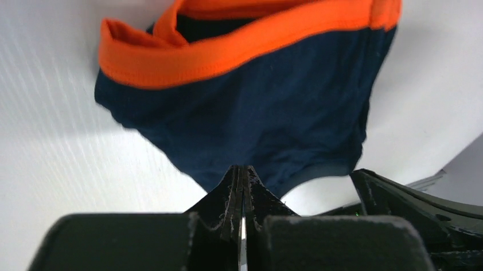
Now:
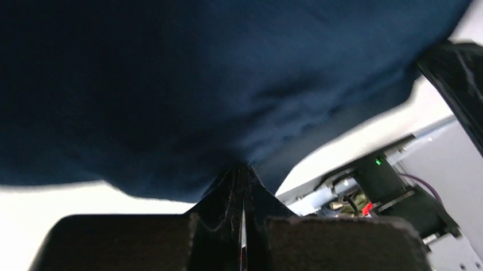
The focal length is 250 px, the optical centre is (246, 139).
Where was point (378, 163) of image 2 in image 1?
[359, 214]
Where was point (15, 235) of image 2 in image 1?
[148, 198]
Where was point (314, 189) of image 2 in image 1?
hidden
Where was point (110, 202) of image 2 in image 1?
[194, 190]
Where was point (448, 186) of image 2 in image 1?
hidden
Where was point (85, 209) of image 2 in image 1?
[181, 192]
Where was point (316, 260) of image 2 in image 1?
on the gripper
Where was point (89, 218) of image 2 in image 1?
on the gripper
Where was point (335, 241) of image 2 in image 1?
on the gripper
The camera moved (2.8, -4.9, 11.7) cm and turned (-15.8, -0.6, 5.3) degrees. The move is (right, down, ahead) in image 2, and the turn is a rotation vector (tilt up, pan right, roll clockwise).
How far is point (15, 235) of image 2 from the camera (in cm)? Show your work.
Match in image 1: (148, 198)
Lens distortion: small
Corrected for the turn = (148, 198) rotated by (15.8, 0.6, -5.3) degrees = (156, 136)
Parallax in x = 156 - 15 = 141 px
Pixels from centre = 156 - 246 = -90 px
Depth = (focal length * move right - pixels from centre * move ahead) / parallax = (250 * 2.8 - (-90) * 11.7) / 141 = (700 - (-1053)) / 141 = 1753 / 141 = 12.4 cm
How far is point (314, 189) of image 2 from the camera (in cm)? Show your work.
Match in image 1: hidden, so can't triangulate
Depth by eye: about 44.1 cm
